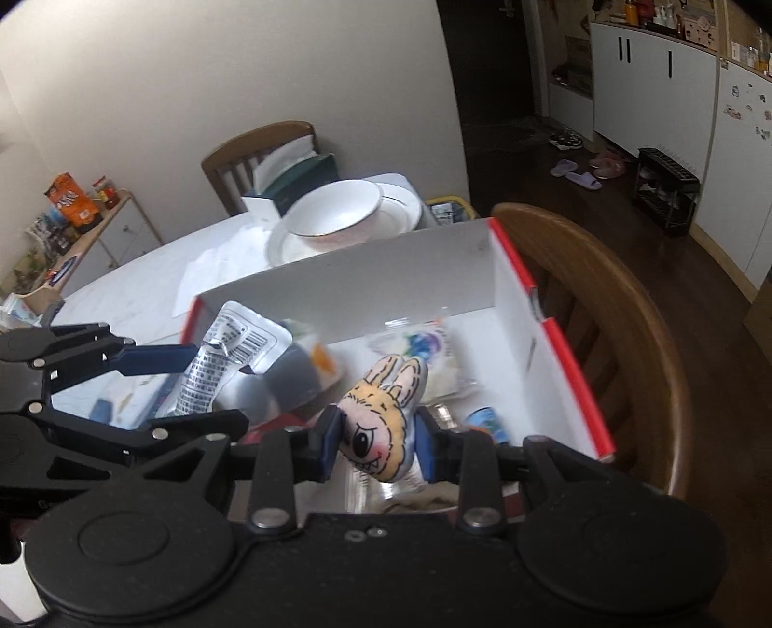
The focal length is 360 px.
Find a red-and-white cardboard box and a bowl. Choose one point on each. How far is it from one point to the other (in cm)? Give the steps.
Red-and-white cardboard box: pixel (464, 271), depth ~ 31.9 cm
Bowl: pixel (336, 214), depth ~ 42.6 cm
Difference in the image plane ~ 15.7 cm
Depth difference = 42.6 - 31.9 = 10.7 cm
Straight-line distance = sqrt(difference in the image plane**2 + depth difference**2) = sqrt(15.7**2 + 10.7**2) = 19.0 cm
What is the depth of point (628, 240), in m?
1.40
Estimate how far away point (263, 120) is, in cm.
105.6
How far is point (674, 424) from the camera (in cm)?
20.7
